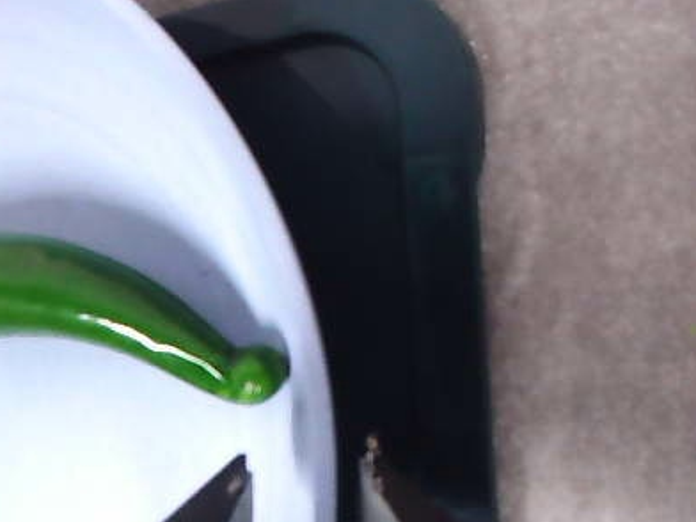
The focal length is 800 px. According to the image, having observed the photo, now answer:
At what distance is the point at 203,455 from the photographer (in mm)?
156

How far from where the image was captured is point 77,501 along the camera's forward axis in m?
0.170

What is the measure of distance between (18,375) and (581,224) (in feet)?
0.406

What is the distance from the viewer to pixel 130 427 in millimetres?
164

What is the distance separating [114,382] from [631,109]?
4.39 inches

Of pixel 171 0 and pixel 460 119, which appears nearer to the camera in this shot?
pixel 460 119

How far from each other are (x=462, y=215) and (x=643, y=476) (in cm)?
5.3

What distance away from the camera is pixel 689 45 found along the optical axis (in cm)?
13.1

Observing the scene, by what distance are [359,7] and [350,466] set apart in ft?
0.271

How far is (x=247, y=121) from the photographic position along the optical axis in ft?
0.512

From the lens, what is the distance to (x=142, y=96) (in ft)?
0.467

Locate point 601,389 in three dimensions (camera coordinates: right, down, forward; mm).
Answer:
(42, 22, 136)

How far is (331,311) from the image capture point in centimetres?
14.9

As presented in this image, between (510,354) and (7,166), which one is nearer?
(510,354)

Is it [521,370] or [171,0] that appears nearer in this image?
[521,370]

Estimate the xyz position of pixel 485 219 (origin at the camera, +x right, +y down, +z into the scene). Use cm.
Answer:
(2.4, -0.7, 14.3)

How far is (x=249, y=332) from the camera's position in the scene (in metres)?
0.139

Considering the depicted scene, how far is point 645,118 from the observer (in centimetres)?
13.4

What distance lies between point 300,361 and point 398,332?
0.089 feet

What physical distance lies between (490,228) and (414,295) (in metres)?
0.018

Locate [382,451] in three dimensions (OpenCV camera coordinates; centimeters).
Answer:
(0.6, 3.5, 14.4)
